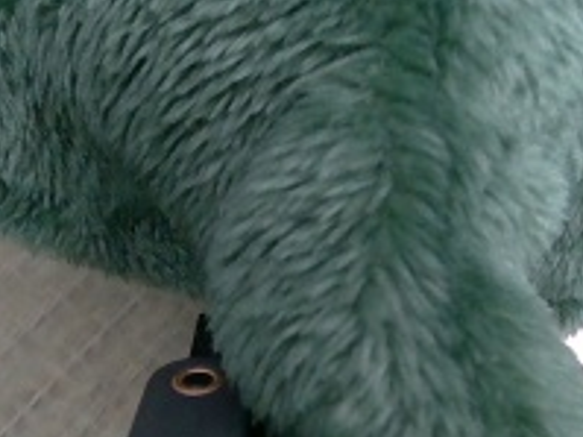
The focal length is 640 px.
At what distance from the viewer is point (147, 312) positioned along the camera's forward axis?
0.283 metres

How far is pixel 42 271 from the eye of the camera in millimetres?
286

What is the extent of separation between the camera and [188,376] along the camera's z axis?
0.082 m

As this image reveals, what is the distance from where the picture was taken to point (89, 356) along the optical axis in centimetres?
27.5

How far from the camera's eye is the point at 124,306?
283 mm
